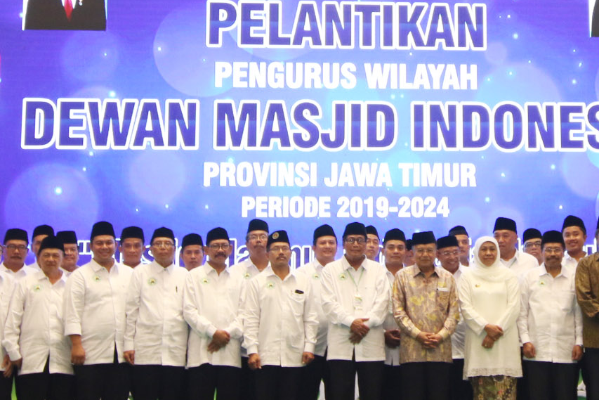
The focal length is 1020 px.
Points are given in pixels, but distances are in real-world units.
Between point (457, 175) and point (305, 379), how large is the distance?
2.11 meters

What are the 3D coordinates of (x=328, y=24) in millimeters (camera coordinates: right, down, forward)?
(210, -1276, 7423)

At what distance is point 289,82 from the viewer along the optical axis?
736 cm

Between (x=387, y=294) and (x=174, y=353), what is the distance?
4.12ft

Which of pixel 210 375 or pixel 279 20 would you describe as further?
pixel 279 20

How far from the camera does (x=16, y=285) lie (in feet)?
19.9

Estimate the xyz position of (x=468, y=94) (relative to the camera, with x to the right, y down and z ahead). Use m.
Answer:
(1.23, -0.77, 7.41)

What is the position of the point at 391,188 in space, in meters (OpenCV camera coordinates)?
(0.66, -0.09, 7.29)

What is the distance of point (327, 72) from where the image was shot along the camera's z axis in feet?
24.2

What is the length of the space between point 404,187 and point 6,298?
9.32ft

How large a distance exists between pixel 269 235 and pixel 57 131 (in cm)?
182

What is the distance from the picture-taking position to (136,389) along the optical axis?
5873 millimetres

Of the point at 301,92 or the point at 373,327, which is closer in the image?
the point at 373,327

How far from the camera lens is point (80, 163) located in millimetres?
7207

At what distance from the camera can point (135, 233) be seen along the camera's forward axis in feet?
19.7

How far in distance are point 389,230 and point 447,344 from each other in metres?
1.20

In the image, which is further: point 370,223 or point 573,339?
point 370,223

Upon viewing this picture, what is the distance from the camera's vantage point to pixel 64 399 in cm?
590

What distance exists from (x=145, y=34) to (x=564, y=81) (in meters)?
3.06

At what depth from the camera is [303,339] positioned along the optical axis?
19.3ft

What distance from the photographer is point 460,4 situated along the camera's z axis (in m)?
7.47
